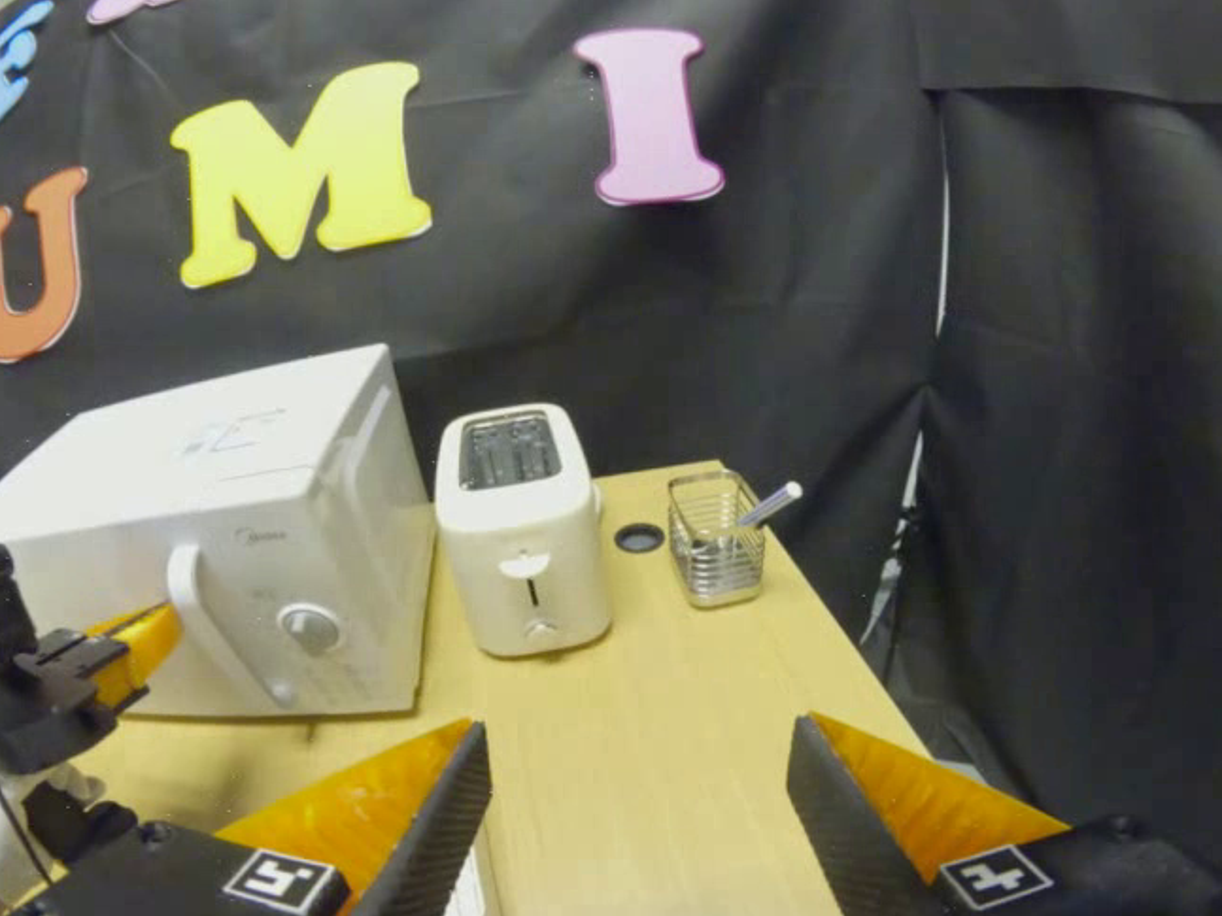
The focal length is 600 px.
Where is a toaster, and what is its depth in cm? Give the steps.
Position in the image: (526, 527)
Endpoints: (441, 543), (600, 519)
Apparent span = √((600 - 441)² + (543 - 519)²) = 161 px
Physical span ≈ 12.4 cm
Depth = focal length × physical span / apparent span = 600 × 12.4 / 161 = 46.2 cm
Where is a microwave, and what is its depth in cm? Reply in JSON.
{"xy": [231, 527], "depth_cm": 32.1}
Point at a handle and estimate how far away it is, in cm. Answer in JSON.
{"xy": [206, 629], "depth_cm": 32.4}
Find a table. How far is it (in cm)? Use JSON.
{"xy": [627, 860], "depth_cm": 32.8}
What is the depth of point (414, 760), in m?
0.118
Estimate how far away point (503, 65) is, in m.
0.595
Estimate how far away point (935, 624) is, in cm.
99.0
